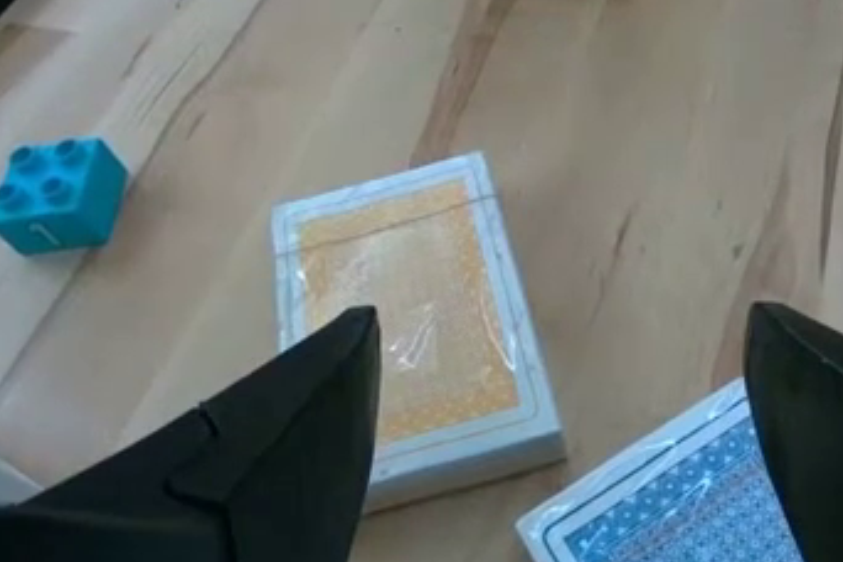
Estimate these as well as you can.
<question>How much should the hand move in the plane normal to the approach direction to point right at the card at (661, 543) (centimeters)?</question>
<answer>right 2.4 cm; down 6.8 cm</answer>
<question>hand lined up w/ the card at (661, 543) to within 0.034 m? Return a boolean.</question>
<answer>false</answer>
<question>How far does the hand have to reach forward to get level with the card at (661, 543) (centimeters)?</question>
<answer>approximately 3.4 cm</answer>
